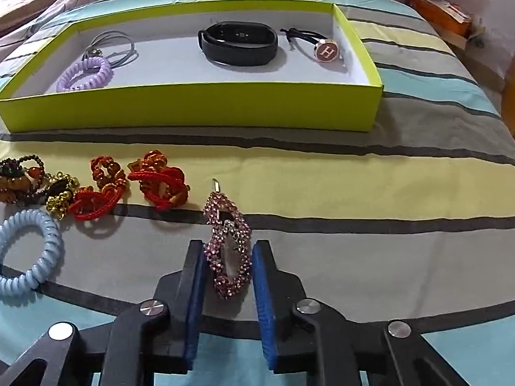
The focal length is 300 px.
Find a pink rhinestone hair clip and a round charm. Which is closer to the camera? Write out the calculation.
Pink rhinestone hair clip: at (227, 286), depth ≈ 11.6 cm
Round charm: at (327, 51), depth ≈ 21.3 cm
Compare the depths: 11.6 < 21.3
Closer: pink rhinestone hair clip
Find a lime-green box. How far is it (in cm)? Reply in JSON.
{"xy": [216, 91], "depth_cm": 15.8}
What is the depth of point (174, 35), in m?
0.273
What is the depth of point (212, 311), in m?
0.113
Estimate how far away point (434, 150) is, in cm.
15.7
